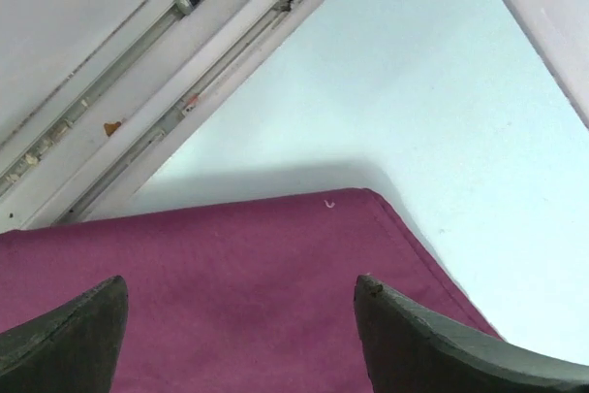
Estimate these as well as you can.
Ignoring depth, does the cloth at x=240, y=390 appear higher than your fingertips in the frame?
No.
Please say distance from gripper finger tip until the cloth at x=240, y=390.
The gap is 0.087 meters.
